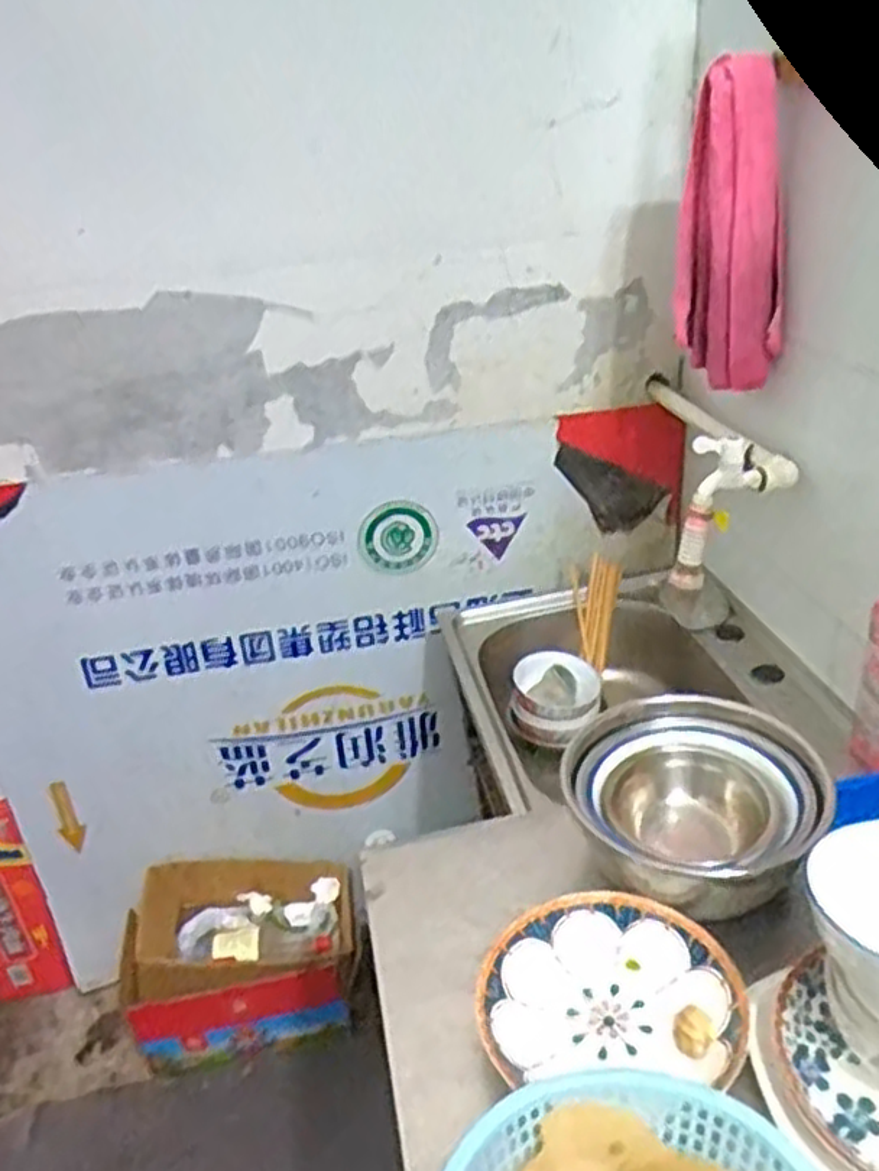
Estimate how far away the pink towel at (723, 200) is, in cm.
102.4
